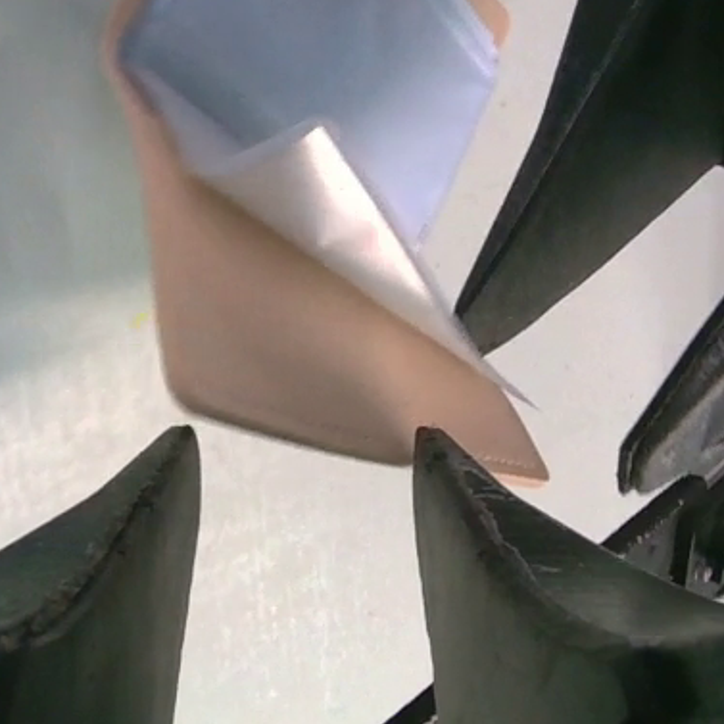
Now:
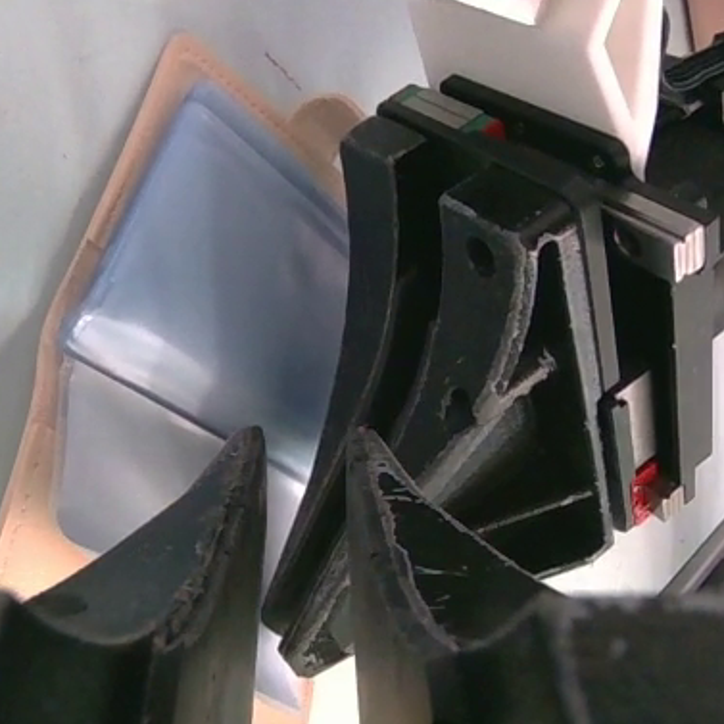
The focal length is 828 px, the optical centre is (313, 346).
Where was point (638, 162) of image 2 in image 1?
out of view
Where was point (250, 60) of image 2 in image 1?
out of view
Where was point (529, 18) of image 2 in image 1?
out of view
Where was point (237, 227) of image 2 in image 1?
out of view
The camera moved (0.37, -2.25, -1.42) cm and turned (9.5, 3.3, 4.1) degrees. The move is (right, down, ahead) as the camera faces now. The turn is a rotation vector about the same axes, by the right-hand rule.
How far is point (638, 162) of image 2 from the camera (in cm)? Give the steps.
In image 1: out of view, so can't triangulate
Depth: about 14.5 cm
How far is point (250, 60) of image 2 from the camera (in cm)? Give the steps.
In image 1: out of view, so can't triangulate
Depth: about 21.4 cm
